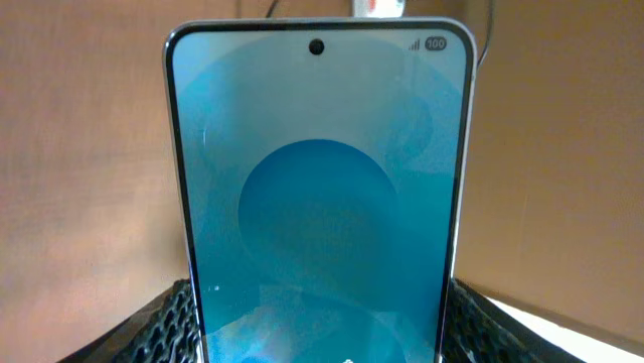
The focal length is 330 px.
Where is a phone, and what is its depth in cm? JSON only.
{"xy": [320, 104], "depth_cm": 7.7}
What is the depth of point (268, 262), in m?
0.087
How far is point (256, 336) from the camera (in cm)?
9.3
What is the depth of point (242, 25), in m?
0.074
